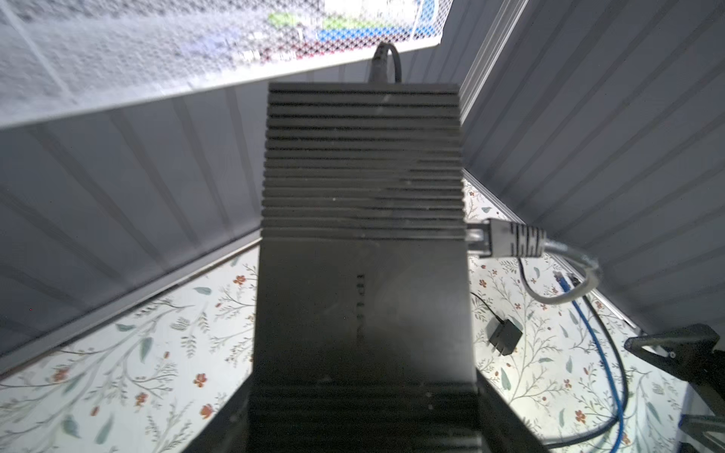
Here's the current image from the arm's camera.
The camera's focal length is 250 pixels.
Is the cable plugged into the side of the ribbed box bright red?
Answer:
No, the cable plugged into its side is grey.
Camera distance of the grey plug located at (x=506, y=237)?
Answer:
9.1 centimetres
Is the spot at pixel (x=623, y=290) nearer the camera than the spot at pixel (x=414, y=310), or is it the reverse?
Answer:
The spot at pixel (x=414, y=310)
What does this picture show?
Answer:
A black ribbed box, which looks like a network switch, is held up close to the camera with a grey cable plugged into its side, above a white surface with a floral pattern.
Depth to the spot at pixel (x=453, y=317), please.
Answer:
7.7 centimetres
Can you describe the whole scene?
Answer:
A dark box with ridges across its top fills the middle of the view, with a grey cable plugged into its right side and a thin black cable at its far end. Below it is a white surface printed with leaves and small orange flowers, where a blue cable, a black cable and a small black block lie. Grey striped panels stand around the surface, and a pale mesh-like panel crosses the top left.
